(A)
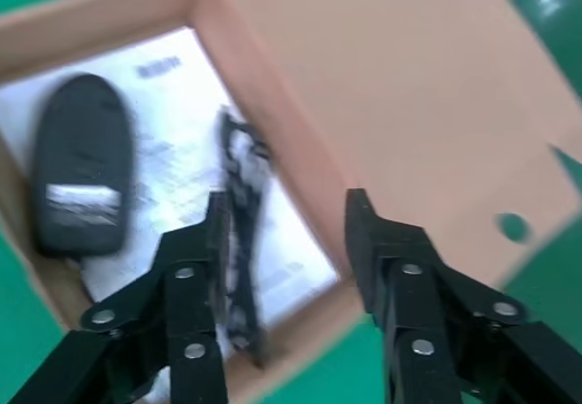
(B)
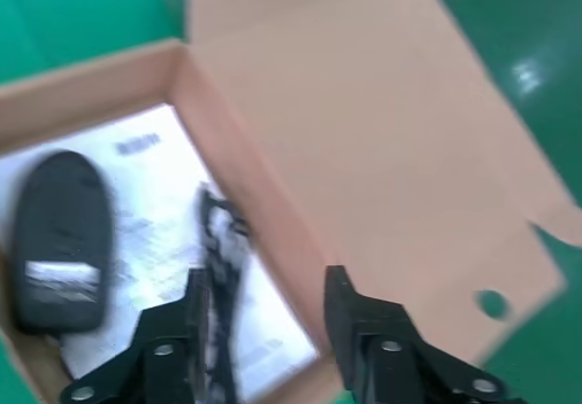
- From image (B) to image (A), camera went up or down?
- Down.
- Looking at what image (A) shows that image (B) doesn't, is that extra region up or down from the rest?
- Down.
